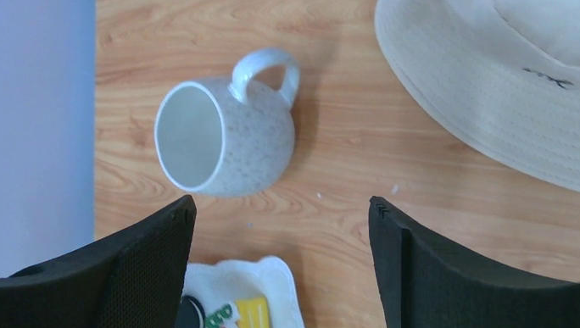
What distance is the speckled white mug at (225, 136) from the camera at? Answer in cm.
24.0

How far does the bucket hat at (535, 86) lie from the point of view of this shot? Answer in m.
0.197

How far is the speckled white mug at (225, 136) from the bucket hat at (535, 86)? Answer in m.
0.185

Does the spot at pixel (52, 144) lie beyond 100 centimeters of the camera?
no

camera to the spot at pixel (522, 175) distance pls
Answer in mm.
216

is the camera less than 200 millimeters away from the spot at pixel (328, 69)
no

